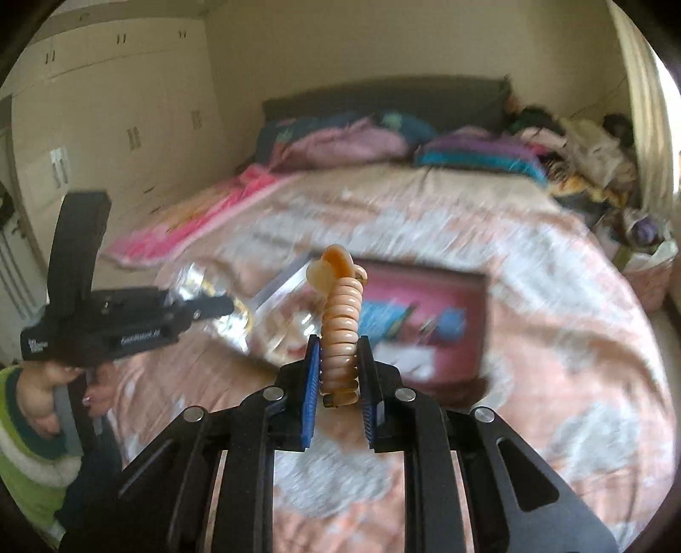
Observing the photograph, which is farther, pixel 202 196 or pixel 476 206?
pixel 202 196

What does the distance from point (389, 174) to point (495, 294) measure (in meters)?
0.860

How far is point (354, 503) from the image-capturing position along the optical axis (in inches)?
6.40

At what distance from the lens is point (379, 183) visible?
94.1 centimetres

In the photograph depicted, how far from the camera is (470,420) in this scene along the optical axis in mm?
64

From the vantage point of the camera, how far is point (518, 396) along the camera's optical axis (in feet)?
0.672

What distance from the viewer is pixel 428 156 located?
3.462 ft

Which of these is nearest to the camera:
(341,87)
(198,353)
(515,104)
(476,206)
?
(198,353)

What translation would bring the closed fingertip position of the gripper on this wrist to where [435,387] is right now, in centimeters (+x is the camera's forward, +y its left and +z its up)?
(8.9, -9.0, -6.6)

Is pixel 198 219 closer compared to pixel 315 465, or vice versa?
pixel 315 465

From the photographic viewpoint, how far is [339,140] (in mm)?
1253

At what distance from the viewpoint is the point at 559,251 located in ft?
1.322

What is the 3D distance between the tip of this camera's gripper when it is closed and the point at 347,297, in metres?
0.027

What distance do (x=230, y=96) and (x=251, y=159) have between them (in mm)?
1502

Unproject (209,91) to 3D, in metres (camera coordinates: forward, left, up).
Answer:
(2.095, 1.451, 2.106)

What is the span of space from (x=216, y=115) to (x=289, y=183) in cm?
213.1

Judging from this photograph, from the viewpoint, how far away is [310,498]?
6.73 inches

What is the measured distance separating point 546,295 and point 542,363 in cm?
14.6

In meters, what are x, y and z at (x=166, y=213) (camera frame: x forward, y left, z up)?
(1.172, 0.945, 0.357)

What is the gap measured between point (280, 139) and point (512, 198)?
1.187 meters

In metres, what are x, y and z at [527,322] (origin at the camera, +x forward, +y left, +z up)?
(0.274, -0.247, -0.057)

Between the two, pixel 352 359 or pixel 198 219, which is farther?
pixel 198 219

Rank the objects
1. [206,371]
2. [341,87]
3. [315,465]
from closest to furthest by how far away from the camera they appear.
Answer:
[315,465], [206,371], [341,87]

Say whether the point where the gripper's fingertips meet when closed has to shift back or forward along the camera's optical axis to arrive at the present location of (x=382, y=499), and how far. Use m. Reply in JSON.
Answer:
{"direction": "forward", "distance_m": 0.032}

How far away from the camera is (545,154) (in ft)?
3.295

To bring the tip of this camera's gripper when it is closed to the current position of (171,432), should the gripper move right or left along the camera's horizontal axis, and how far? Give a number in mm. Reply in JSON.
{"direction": "left", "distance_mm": 49}

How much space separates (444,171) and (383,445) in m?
1.178
